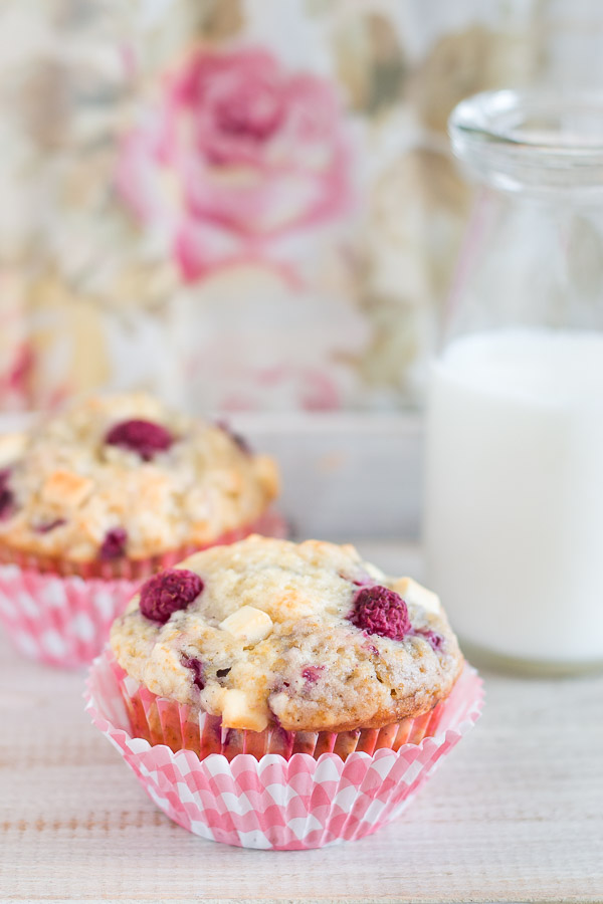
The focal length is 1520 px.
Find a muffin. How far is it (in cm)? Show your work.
Location: (282, 693)
Endpoints: (89, 687), (478, 696)
Span in the image = sqrt((478 - 89)^2 + (696 - 687)^2) = 389 px
Physical span: about 8.0 cm
Depth = focal length * physical span / span in the image = 1520 * 8.0 / 389 = 31.3 cm
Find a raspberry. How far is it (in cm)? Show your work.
Location: (140, 437)
Endpoints: (107, 434), (173, 441)
Span in the image = sqrt((173 - 107)^2 + (441 - 434)^2) = 66 px
Physical span: about 1.7 cm
Depth = focal length * physical span / span in the image = 1520 * 1.7 / 66 = 39.2 cm
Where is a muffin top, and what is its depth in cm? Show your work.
Location: (288, 638)
Endpoints: (117, 623), (460, 656)
Span in the image = sqrt((460 - 117)^2 + (656 - 623)^2) = 345 px
Physical span: about 7.1 cm
Depth = focal length * physical span / span in the image = 1520 * 7.1 / 345 = 31.3 cm
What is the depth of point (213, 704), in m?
0.30
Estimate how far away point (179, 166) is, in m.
0.45
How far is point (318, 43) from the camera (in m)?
0.43
